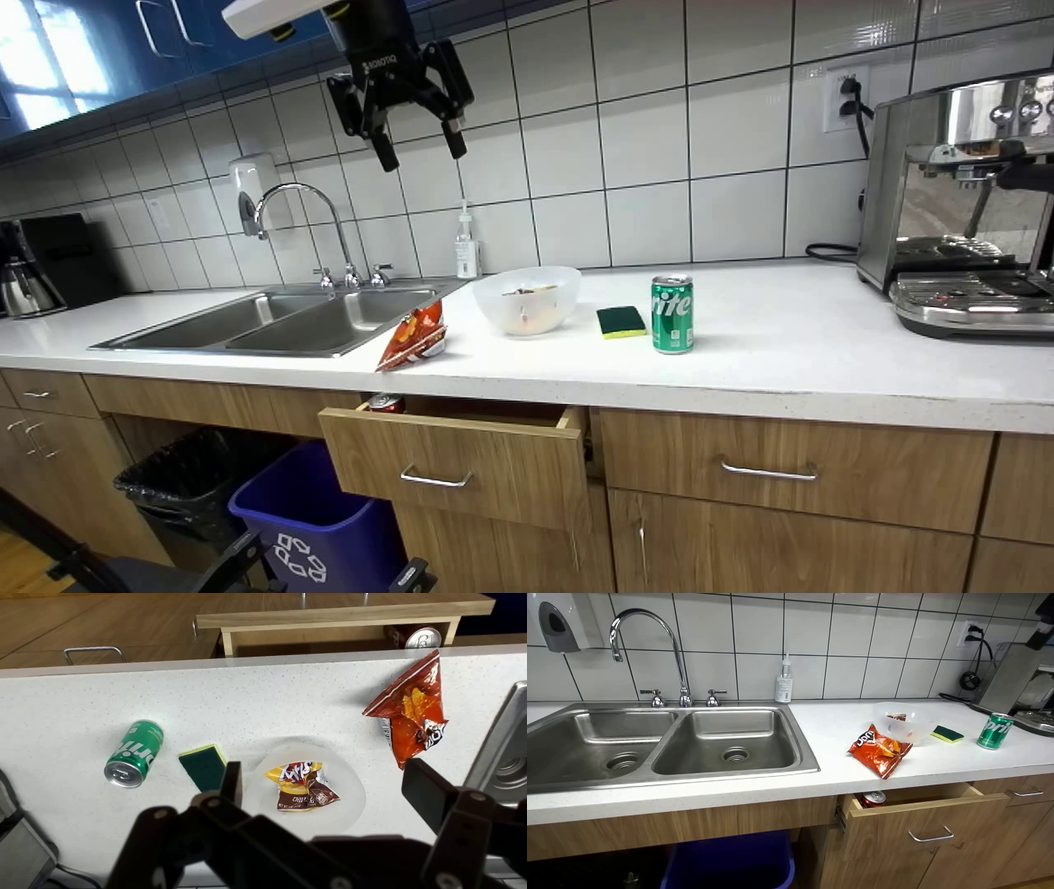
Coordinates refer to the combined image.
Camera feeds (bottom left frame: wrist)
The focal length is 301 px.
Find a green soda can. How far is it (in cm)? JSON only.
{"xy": [135, 753], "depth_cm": 43.0}
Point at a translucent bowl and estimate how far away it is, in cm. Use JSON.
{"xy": [350, 802], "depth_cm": 52.1}
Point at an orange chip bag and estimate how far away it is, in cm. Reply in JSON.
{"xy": [415, 712], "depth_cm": 41.6}
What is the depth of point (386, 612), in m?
0.439
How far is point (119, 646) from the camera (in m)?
0.627
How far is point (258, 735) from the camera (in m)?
0.514
